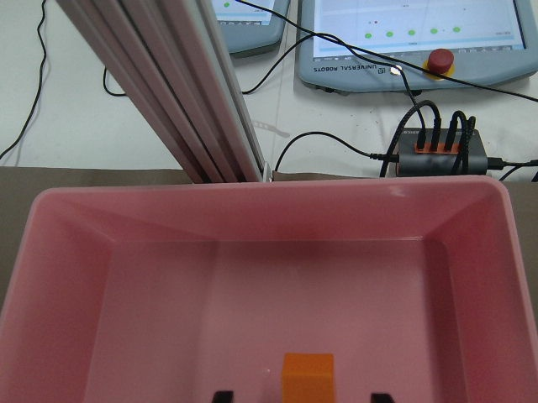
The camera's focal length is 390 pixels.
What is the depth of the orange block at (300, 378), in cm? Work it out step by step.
True size ≈ 2.8 cm
Edges: (282, 378), (333, 378)
Size in pixels = 333 − 282 = 51 px
Distance from the camera = focal length × true size ÷ size in pixels = 390 × 2.8 ÷ 51 = 21.4 cm
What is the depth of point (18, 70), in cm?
65.6
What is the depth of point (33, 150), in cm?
58.0
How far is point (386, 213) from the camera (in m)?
0.288
